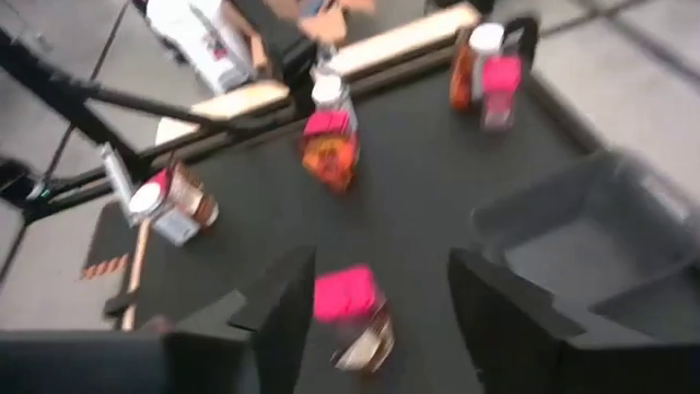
What gripper opening do I need for the white lid at (487,34), in centimeters?
4.7
What distance is the white lid at (487,34) from the camera at, in centimeters?
54.0
